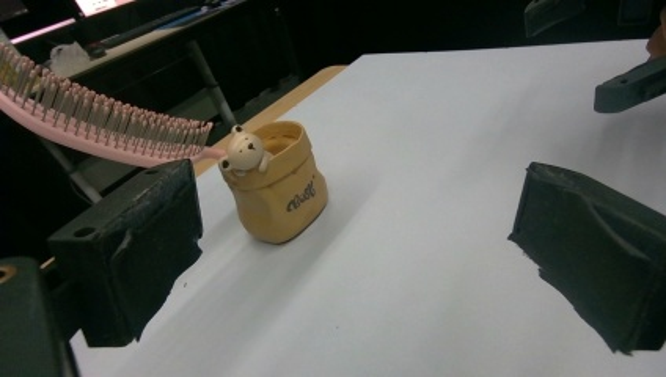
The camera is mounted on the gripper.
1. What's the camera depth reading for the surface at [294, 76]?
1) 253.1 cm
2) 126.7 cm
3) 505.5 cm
1)
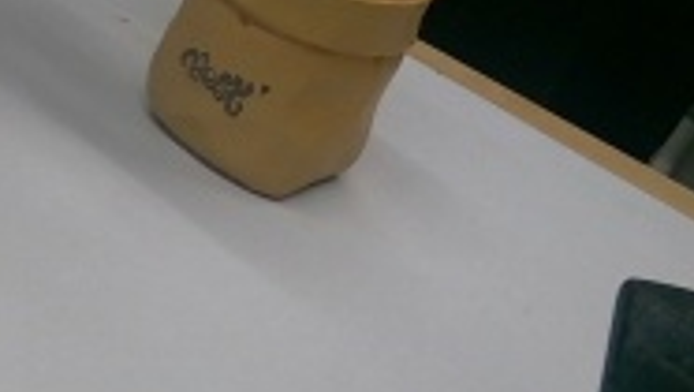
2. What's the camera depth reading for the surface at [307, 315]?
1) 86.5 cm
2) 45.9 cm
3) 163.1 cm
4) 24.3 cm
4)
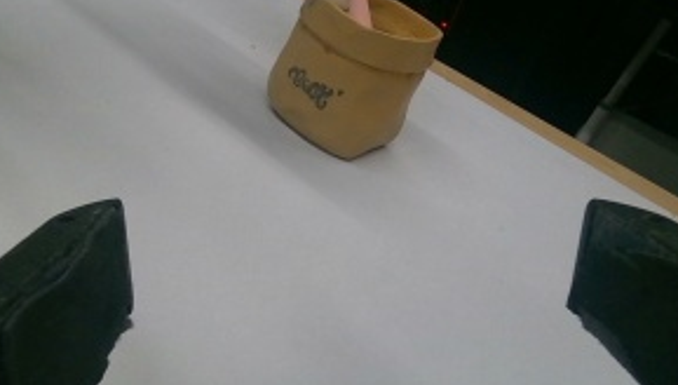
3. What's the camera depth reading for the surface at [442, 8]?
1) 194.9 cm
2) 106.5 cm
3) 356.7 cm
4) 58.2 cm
1)
